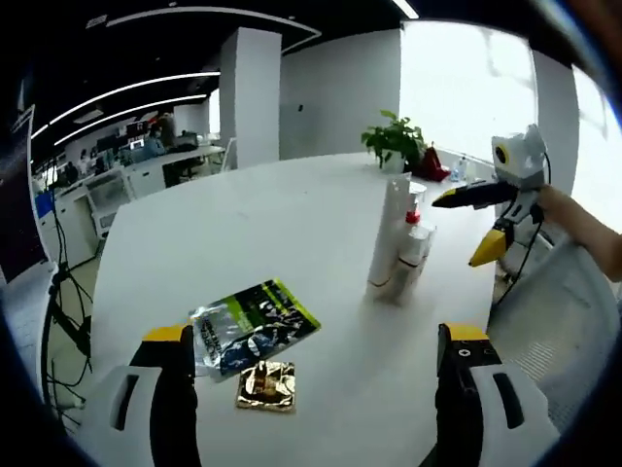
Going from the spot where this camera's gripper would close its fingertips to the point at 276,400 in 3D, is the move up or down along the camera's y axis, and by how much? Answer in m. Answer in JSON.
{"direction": "down", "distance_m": 0.124}

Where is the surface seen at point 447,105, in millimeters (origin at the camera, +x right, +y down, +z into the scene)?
(1494, -1448, 1633)

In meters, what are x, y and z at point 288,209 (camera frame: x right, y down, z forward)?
(-0.077, -0.068, 0.575)

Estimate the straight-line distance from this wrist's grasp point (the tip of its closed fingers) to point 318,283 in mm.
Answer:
206

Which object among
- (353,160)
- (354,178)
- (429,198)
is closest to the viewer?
(429,198)

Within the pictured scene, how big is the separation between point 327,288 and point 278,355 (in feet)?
0.446

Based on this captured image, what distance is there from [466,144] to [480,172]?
359mm

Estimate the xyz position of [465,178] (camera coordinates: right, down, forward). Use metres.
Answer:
(1.107, -0.408, 1.191)

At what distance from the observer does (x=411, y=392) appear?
0.163 m

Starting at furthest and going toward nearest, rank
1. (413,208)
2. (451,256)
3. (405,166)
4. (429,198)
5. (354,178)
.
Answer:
(405,166) → (354,178) → (429,198) → (451,256) → (413,208)

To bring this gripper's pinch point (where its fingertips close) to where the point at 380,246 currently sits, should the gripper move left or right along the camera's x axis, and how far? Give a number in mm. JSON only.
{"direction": "right", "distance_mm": 84}

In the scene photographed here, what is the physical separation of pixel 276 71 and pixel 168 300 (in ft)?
10.631

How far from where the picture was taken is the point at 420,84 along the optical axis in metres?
1.722

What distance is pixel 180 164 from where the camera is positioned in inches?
100.70

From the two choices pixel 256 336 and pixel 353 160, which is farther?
pixel 353 160

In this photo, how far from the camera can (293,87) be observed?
9.653 feet

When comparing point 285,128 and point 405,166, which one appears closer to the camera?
point 405,166

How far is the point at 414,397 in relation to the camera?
15.7cm

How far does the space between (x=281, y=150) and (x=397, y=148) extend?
3.187 meters

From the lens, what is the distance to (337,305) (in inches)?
11.33

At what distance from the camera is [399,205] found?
227 millimetres

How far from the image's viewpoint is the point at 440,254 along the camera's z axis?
0.400 meters

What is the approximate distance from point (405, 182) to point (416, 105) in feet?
8.145

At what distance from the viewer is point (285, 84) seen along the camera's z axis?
9.889ft

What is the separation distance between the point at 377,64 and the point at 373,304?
115.22 inches

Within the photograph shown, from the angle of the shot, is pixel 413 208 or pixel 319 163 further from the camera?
pixel 319 163

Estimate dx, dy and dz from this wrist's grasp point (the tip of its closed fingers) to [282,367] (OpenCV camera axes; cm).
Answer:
(-3.6, 10.3, 7.5)
